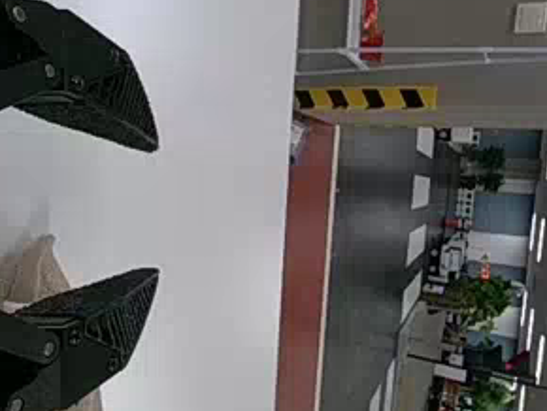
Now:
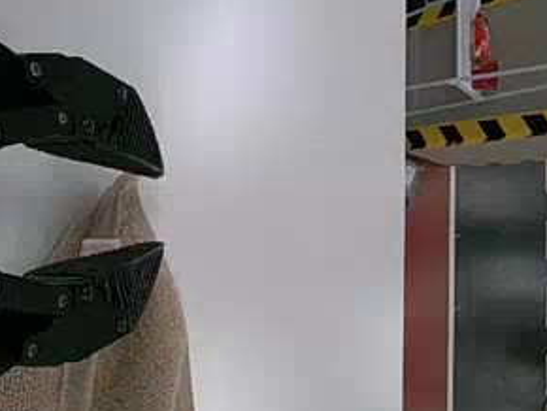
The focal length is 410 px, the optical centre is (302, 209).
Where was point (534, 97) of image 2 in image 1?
[411, 74]
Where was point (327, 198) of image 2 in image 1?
[219, 208]
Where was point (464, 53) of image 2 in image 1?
[354, 26]
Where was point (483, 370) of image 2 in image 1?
[352, 307]
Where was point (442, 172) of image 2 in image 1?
[328, 130]
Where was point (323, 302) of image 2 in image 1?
[213, 297]
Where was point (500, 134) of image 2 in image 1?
[380, 104]
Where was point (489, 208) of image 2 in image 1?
[367, 163]
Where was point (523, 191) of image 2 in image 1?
[397, 148]
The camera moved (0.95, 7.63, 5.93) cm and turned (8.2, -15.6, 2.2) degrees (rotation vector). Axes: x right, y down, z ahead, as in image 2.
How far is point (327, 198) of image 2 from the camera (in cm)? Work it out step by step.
Same point in image 1: (219, 208)
Lens distortion: small
Corrected for the turn = (219, 208) rotated by (-8.2, 15.6, -2.2) degrees = (333, 268)
Shift in y = 268 − 198 = 70 px
Pixels from centre = 268 − 209 = 59 px
Depth = (focal length × move down − pixels from centre × move ahead) ÷ shift = (410 × 7.63 − 59 × 5.93) ÷ 70 = (3128.3 − 349.87) ÷ 70 = 2778.43 ÷ 70 = 39.7 cm
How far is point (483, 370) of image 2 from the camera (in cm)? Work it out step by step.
Same point in image 1: (352, 307)
Lens distortion: small
Corrected for the turn = (352, 307) rotated by (-8.2, 15.6, -2.2) degrees = (484, 378)
Shift in y = 378 − 370 = 8 px, too small to triangulate
Depth ≈ 348.2 cm
